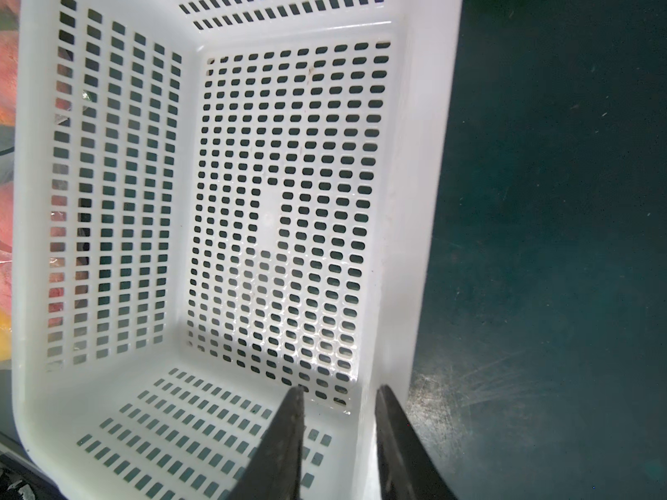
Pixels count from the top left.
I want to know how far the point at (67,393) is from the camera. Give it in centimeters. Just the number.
21.0
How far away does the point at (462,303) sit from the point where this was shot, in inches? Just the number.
7.6
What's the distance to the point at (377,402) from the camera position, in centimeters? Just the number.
9.0
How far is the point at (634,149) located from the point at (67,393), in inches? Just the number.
15.8
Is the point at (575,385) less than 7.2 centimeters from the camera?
no
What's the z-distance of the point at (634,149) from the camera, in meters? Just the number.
0.156
